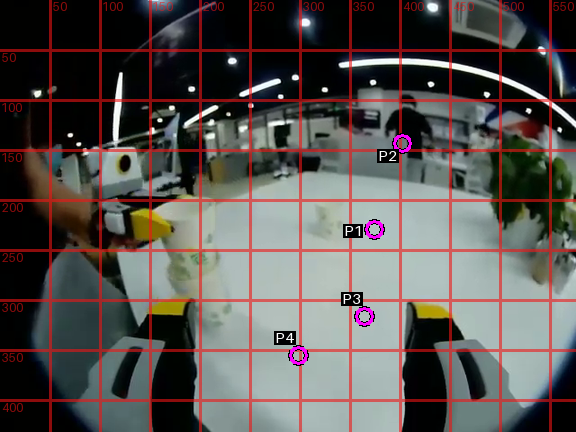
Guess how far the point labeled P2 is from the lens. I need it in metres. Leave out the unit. 0.932
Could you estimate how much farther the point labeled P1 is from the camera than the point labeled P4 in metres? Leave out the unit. 0.282
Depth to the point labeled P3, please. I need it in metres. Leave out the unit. 0.227
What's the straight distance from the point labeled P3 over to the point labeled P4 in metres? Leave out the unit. 0.105
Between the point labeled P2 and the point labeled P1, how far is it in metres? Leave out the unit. 0.781
